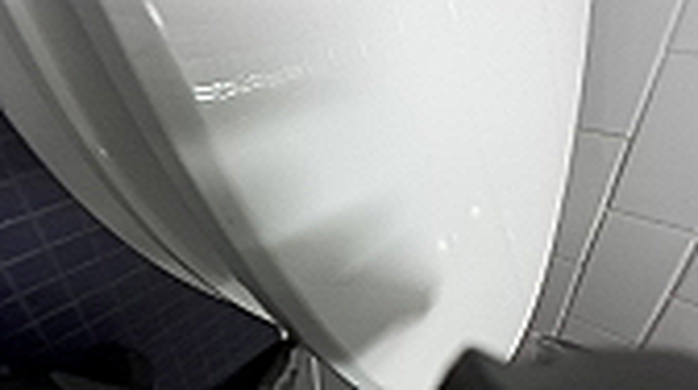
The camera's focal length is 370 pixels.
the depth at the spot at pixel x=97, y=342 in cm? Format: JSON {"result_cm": 61.1}
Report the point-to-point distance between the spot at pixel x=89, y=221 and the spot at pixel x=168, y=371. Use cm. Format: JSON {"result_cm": 36.4}
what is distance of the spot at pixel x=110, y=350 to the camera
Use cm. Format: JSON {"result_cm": 60.8}
